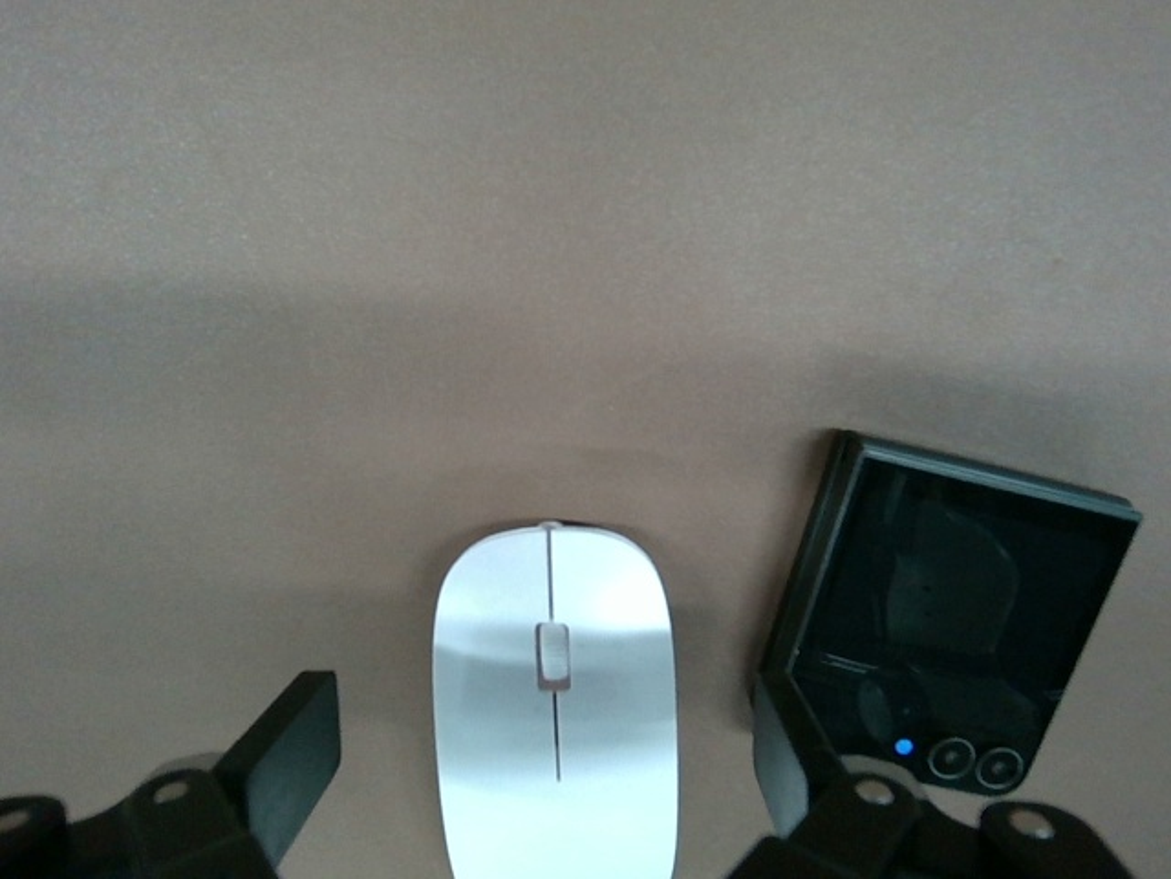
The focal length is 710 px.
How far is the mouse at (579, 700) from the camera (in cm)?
16.1
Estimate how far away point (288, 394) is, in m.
0.17
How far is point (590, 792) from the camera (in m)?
0.16
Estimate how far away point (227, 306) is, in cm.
16.2
